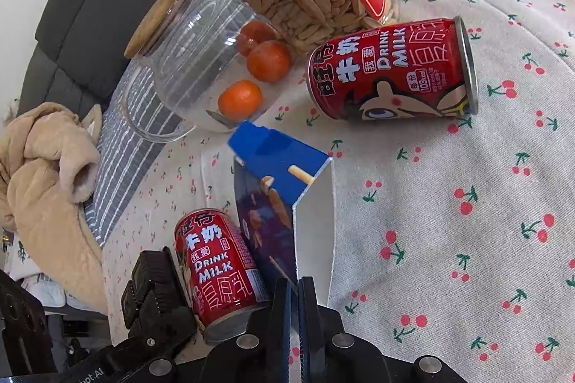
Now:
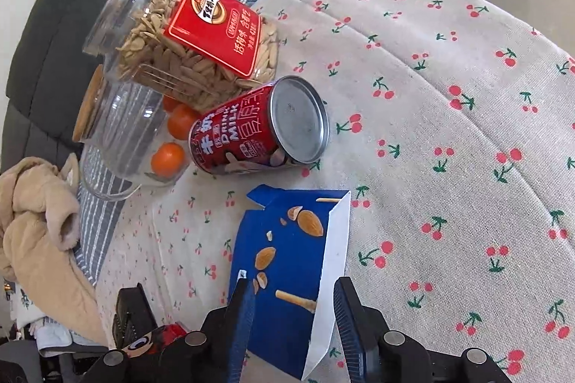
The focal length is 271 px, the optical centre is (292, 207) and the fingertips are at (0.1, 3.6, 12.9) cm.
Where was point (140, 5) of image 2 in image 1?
out of view
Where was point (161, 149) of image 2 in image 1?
[235, 85]
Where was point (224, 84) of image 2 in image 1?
[348, 18]
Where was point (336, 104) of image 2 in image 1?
[485, 66]
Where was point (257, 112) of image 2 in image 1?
[442, 39]
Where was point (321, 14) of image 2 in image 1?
out of view
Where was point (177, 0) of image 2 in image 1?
out of view
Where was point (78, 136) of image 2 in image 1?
[134, 50]
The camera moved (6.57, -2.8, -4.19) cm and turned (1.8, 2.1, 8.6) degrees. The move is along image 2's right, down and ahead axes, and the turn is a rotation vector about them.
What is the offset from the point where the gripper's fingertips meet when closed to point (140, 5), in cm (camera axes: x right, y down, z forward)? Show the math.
In image 1: out of view, so can't triangulate
Estimated depth ≈ 11.9 cm
Right of the camera ≈ -9.9 cm
Down from the camera ≈ -13.2 cm
From the fingertips = (right, down, depth) - fingertips = (-9.9, -13.2, 11.9) - (0.1, 3.6, 12.9) = (-10.0, -16.8, -1.0) cm
Between the fingers? no
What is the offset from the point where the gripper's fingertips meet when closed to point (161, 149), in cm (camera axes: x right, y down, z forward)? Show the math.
In image 1: (235, 85)
Lens distortion: too large to triangulate
Estimated depth ≈ 25.1 cm
Right of the camera ≈ -13.5 cm
Down from the camera ≈ -5.9 cm
From the fingertips = (right, down, depth) - fingertips = (-13.5, -5.9, 25.1) - (0.1, 3.6, 12.9) = (-13.6, -9.5, 12.2) cm
Between the fingers? no
